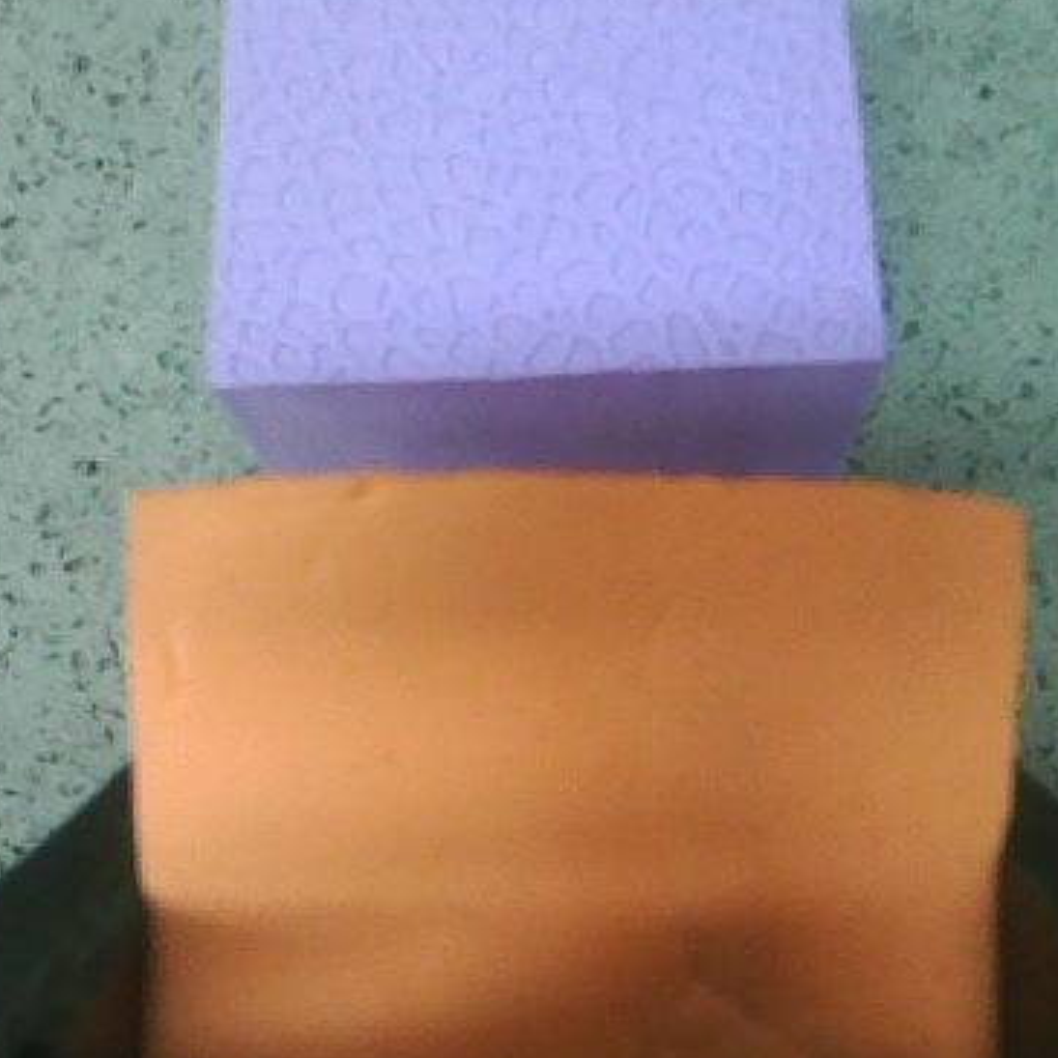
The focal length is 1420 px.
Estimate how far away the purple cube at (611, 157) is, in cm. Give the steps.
Real span ≈ 5.9 cm
Edge pixels: (221, 157), (862, 157)
Span in pixels = 862 − 221 = 641 px
Distance from the camera = focal length × real span ÷ span in pixels = 1420 × 5.9 ÷ 641 = 13.1 cm
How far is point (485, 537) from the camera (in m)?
0.084
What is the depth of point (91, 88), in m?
0.209
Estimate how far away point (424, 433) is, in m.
0.135
